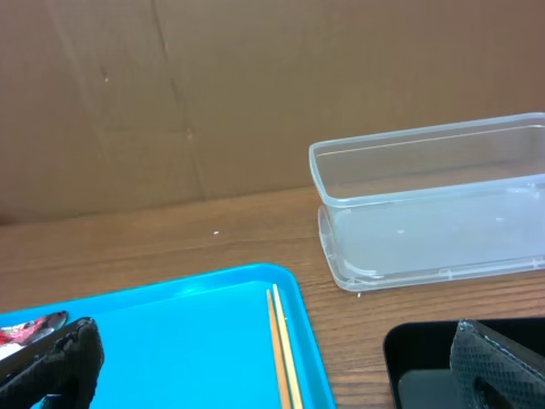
The range from the camera to the spot at pixel (x=8, y=307) is 45 cm.
Of the spot at pixel (x=312, y=190) and the spot at pixel (x=422, y=41), nearest the camera position is the spot at pixel (x=422, y=41).
Looking at the spot at pixel (x=457, y=222) and the spot at pixel (x=372, y=189), the camera sits closer to the spot at pixel (x=457, y=222).
